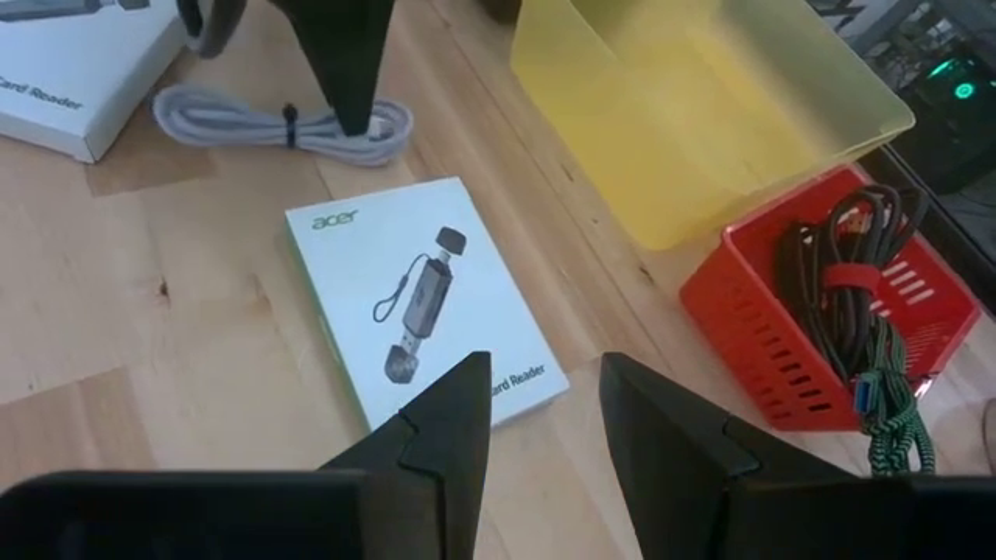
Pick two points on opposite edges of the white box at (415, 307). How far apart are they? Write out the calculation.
Real size ≈ 8.3 cm
Opposite edges: (333, 346), (505, 265)
Size in the image = sqrt((505 - 333)^2 + (346 - 265)^2) = 190 px
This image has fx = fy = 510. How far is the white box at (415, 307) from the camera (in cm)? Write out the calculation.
Depth = focal length * real size / size in the image = 510 * 8.3 / 190 = 22.3 cm
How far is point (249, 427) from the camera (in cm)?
18.2
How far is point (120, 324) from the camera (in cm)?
18.3
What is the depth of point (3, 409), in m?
0.160
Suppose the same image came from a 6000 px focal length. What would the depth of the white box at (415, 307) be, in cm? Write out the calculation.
Depth = focal length * real size / size in the image = 6000 * 8.3 / 190 = 262.1 cm
